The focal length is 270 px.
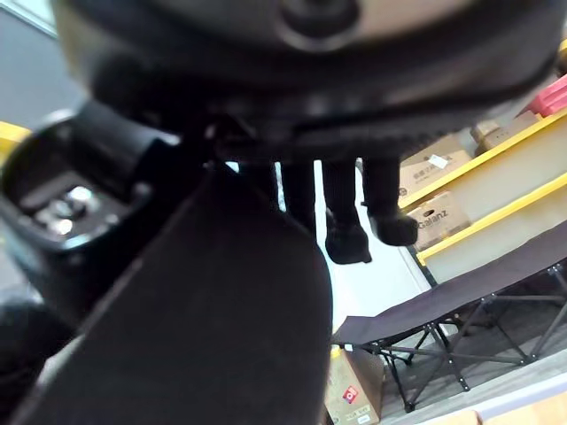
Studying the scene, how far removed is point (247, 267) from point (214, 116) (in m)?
0.032

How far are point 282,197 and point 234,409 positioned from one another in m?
0.066

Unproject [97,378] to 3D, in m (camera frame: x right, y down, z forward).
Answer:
(-0.027, 0.022, 0.037)

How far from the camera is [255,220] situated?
2.42 inches

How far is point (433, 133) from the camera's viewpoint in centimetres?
6.3

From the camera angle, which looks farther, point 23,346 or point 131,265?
point 23,346

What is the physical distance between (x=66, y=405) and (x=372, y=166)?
9.3cm

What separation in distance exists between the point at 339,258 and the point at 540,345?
1.707 meters

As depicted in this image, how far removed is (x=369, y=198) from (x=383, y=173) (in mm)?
12

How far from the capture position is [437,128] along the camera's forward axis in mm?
61

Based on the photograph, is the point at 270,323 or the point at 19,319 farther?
the point at 19,319

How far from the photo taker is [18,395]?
7.5cm

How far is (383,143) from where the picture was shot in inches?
2.58

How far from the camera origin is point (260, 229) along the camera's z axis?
61mm

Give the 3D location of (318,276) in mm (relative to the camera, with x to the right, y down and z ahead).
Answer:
(6, 13, 62)

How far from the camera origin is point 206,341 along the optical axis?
45 mm

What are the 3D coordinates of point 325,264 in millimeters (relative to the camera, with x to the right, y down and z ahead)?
(9, 11, 67)

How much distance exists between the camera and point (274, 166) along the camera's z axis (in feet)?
0.291

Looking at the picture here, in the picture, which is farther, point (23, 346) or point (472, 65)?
point (23, 346)

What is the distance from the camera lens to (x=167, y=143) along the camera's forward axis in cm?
5.8
